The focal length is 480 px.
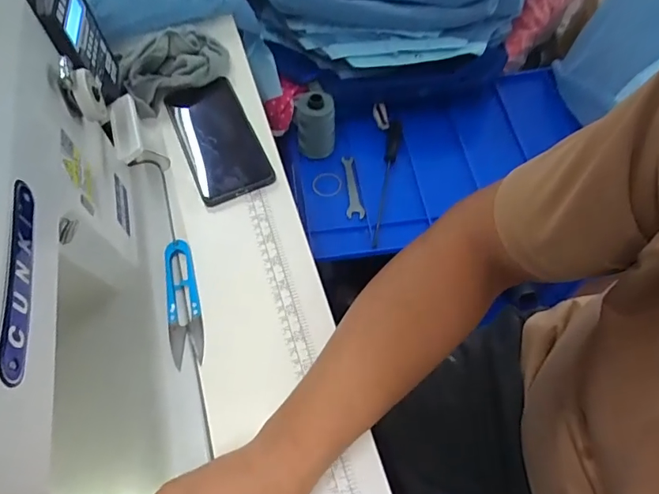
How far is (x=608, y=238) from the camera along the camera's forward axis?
29.0 centimetres

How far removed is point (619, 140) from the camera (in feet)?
0.879

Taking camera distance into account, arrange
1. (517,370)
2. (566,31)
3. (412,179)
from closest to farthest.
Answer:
(517,370) → (412,179) → (566,31)

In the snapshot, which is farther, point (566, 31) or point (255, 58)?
point (566, 31)

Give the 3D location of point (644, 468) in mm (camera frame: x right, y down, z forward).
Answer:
(191, 134, 289)

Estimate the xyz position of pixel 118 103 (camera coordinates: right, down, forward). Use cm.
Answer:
(-19.5, -13.3, 44.2)

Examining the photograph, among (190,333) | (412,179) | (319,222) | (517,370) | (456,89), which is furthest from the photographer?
(412,179)

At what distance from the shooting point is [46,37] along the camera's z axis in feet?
1.205

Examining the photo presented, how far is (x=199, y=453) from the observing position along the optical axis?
1.195ft

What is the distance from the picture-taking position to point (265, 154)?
1.618 ft

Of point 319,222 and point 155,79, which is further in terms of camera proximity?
point 319,222

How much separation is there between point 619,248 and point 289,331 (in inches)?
10.03

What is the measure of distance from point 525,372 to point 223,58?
493 mm

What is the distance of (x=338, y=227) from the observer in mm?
777

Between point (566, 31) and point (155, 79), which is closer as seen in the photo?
point (155, 79)

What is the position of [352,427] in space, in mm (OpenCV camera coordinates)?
(16, 124, 329)

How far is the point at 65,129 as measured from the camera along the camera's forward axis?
0.356 metres

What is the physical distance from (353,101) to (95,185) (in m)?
0.562

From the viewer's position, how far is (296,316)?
0.420m

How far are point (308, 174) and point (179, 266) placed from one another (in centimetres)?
41.9

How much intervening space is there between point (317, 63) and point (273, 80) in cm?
10.6

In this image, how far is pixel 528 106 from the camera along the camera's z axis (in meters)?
0.970

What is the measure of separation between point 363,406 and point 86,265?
24.2 centimetres
